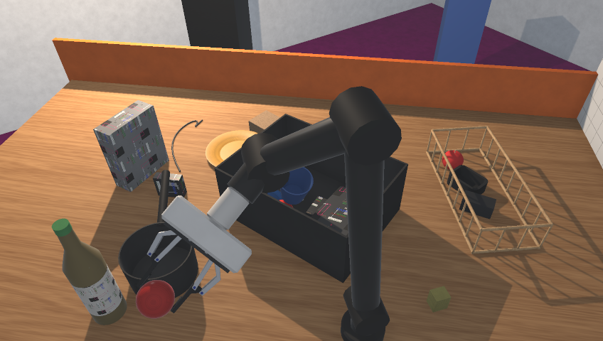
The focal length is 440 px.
- I want to know how far the pot @ (x=141, y=244) is from the camera. Answer in meters.
= 1.102
- camera to the spot at pixel (x=83, y=229) distance pls
Answer in meters.
= 1.205
- Compute the depth of the box @ (x=174, y=185) in camera coordinates. Answer in meters.
= 1.254
- I'd like the distance from the camera to the block @ (x=438, y=298). Answer in meters.
= 0.973
- Does the cup @ (x=297, y=186) or the spot at pixel (x=307, y=226) sit farther from the camera?
= cup @ (x=297, y=186)
- In three-dimensional space, how far apart are the pot @ (x=141, y=244) and the spot at pixel (x=228, y=246)? Answer in meters.
= 0.473
- Compute the depth of the spot at pixel (x=188, y=95) in camera coordinates. Answer in meters.
= 1.708
